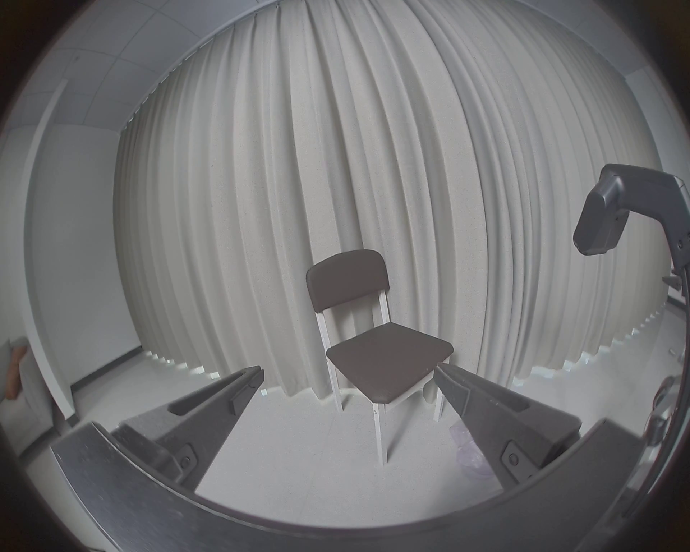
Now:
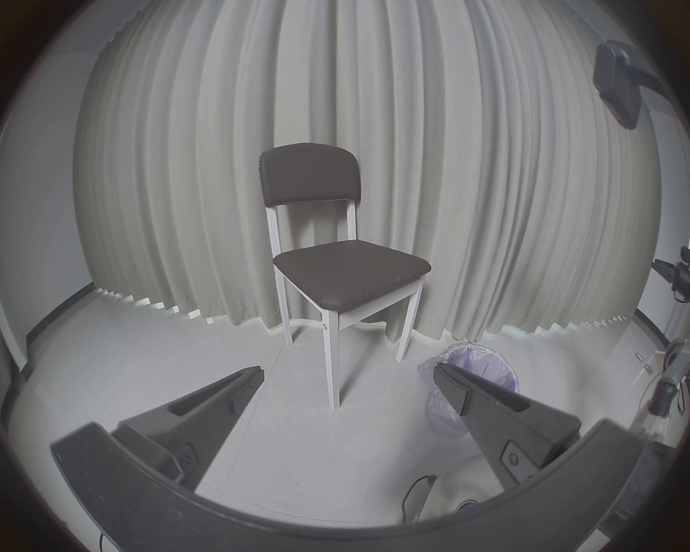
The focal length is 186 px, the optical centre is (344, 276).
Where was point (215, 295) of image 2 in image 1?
[270, 371]
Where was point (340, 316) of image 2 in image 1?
[386, 405]
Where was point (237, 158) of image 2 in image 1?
[283, 266]
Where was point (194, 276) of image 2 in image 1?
[251, 357]
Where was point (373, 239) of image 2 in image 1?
[404, 321]
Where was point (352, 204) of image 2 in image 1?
[382, 292]
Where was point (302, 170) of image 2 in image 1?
[340, 278]
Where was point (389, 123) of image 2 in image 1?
[405, 224]
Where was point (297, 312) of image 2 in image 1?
[343, 382]
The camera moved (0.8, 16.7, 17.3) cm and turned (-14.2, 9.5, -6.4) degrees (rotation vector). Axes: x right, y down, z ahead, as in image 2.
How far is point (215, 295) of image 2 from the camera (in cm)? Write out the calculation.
Match in image 1: (270, 371)
Lens distortion: too large to triangulate
Depth ≈ 87.2 cm
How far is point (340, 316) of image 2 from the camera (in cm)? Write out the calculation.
Match in image 1: (386, 405)
Lens distortion: too large to triangulate
Depth ≈ 37.7 cm
